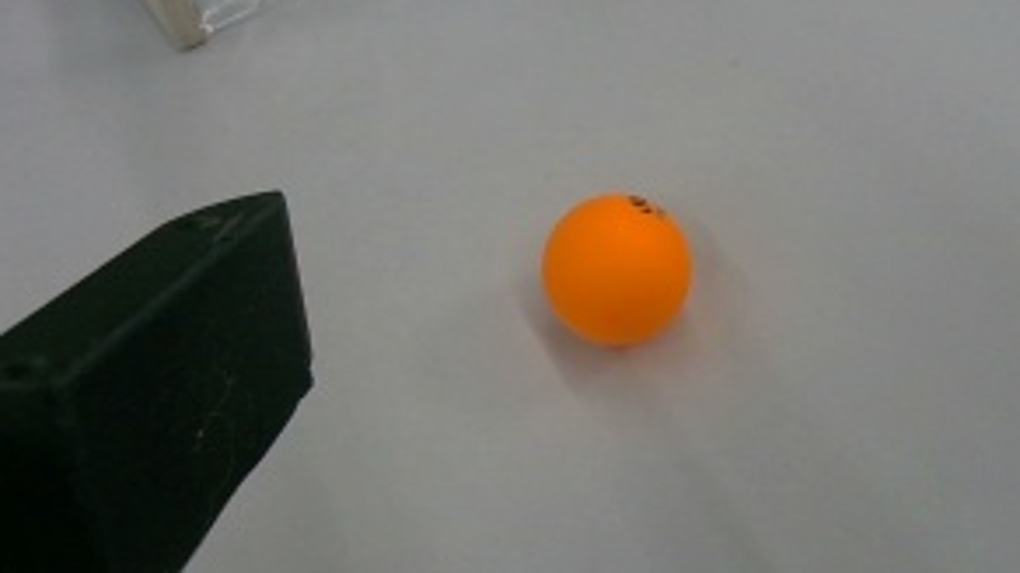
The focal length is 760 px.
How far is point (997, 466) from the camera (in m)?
0.191
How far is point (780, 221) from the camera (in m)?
0.236
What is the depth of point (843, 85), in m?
0.267
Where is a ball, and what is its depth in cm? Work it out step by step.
Location: (616, 270)
Edge pixels: (618, 193), (618, 347)
Size in the image = 347 - 193 = 154 px
True size ≈ 4.0 cm
Distance from the camera = focal length * true size / size in the image = 760 * 4.0 / 154 = 19.7 cm
